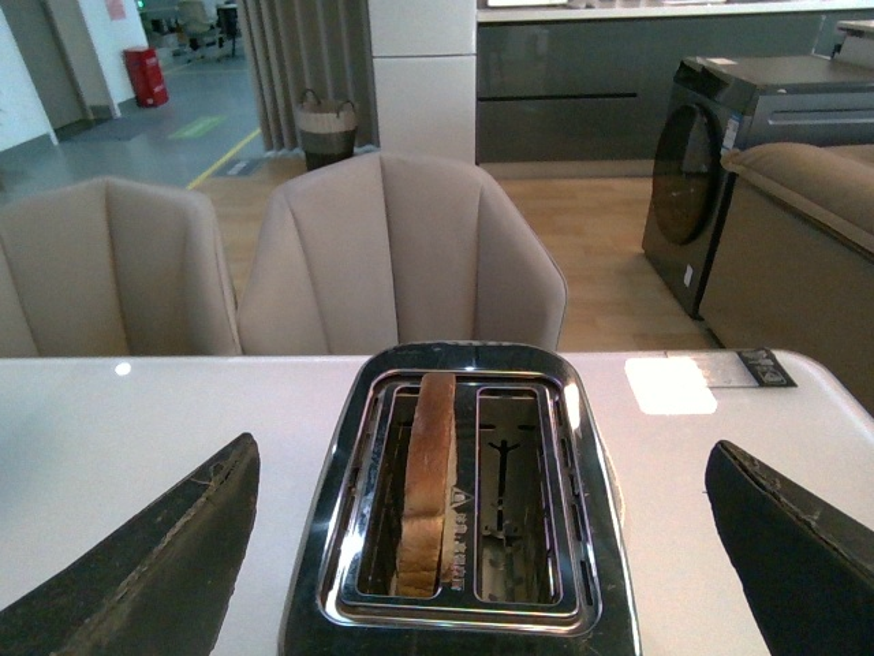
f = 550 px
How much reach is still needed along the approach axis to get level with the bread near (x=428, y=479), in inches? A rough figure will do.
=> Roughly 4 inches ahead of the tips.
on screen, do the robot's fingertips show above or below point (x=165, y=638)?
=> The robot's fingertips appear above point (x=165, y=638) in the photo.
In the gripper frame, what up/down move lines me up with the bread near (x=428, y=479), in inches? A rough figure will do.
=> It's 4 inches down.
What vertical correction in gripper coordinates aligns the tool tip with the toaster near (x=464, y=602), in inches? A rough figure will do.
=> You'd move 6 inches down.
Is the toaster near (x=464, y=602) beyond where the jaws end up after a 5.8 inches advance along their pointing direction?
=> no
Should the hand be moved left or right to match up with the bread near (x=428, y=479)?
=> Left, judging by the image.
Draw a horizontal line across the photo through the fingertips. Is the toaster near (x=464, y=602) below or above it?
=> In the photo, the toaster near (x=464, y=602) is below the fingertips.
